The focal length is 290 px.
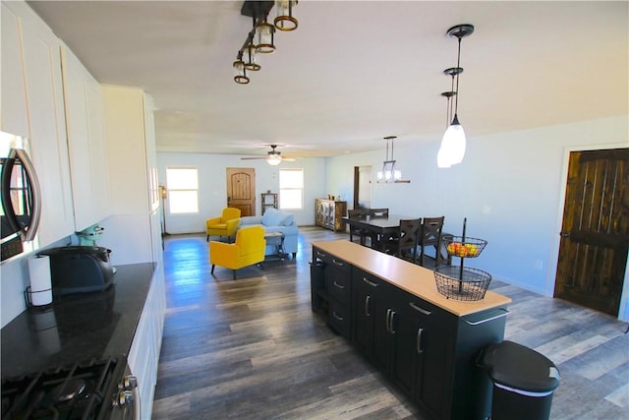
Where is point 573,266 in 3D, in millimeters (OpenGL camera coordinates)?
(3454, -747, -3916)

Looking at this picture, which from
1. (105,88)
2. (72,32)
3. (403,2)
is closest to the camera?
(403,2)

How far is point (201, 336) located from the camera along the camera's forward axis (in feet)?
10.1

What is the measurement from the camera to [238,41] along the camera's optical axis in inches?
66.0

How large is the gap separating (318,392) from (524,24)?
8.87 ft

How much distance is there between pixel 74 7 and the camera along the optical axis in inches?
52.2

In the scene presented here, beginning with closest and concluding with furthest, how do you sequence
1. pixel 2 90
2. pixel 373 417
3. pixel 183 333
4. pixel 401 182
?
pixel 2 90, pixel 373 417, pixel 183 333, pixel 401 182

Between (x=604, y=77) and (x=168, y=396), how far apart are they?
4097 millimetres

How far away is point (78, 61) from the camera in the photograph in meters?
1.85

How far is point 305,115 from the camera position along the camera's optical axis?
3529mm

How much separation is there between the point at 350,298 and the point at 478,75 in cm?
212

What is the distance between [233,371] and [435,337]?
1.73 m

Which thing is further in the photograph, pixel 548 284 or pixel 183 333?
pixel 548 284

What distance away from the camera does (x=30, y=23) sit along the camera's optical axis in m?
1.25

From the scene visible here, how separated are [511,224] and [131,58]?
5125 millimetres

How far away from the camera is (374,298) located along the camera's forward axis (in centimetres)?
242

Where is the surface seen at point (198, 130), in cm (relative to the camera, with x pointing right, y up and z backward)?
(-181, 124, -457)

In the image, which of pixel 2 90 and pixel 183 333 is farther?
pixel 183 333

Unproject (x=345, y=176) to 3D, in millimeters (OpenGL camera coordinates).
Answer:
(968, 1045, -9180)

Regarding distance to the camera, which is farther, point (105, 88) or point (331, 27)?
point (105, 88)

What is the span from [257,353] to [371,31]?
2.77 m

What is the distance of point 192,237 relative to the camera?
8.08m

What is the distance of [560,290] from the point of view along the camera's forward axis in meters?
4.04
